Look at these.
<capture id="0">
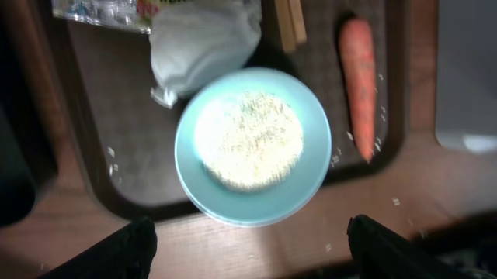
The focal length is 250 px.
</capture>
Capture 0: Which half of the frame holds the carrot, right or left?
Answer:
right
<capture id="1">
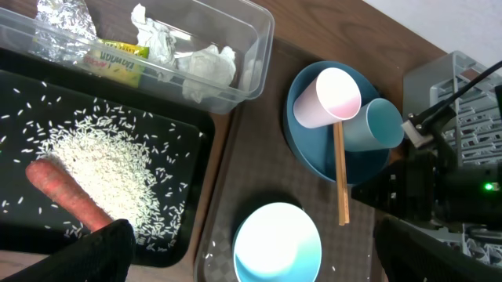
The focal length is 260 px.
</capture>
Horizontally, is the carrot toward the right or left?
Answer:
left
